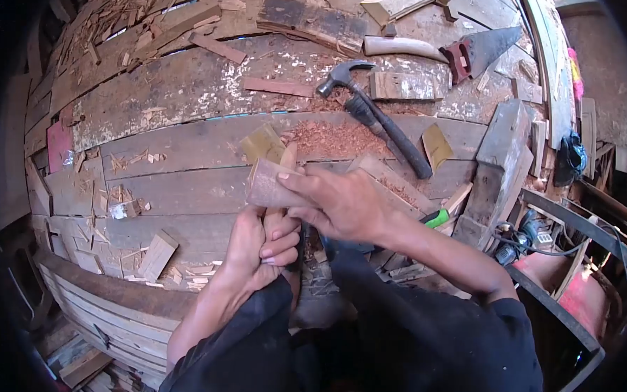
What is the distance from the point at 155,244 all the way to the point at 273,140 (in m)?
0.404

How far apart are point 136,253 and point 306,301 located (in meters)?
0.534

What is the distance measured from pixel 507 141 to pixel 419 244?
1.362ft

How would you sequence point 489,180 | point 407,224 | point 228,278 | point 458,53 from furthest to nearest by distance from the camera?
1. point 489,180
2. point 458,53
3. point 407,224
4. point 228,278

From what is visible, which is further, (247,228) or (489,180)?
(489,180)

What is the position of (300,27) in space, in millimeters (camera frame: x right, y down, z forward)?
(-29, -326, 326)

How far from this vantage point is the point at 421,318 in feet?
0.513

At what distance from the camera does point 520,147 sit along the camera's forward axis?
37.0 cm

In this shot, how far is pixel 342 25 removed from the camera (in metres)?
0.330

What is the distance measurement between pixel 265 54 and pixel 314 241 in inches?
17.16

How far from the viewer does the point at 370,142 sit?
0.442 m

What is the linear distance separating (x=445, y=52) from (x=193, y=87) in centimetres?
58.7

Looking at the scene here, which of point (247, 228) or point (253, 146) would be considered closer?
point (247, 228)

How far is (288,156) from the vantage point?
0.282 meters

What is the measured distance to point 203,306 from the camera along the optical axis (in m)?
0.233

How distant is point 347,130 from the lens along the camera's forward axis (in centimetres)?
43.0

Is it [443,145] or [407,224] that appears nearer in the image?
[407,224]

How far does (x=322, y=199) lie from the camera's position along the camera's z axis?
9.11 inches

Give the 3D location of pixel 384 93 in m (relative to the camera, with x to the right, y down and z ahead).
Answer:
(0.139, -0.202, 0.375)

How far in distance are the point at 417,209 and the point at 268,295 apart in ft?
1.203

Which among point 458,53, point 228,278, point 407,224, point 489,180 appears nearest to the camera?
point 228,278

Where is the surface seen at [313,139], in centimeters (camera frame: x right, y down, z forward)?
(0.0, -11.5, 43.1)

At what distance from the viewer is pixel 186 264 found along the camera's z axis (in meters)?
0.507
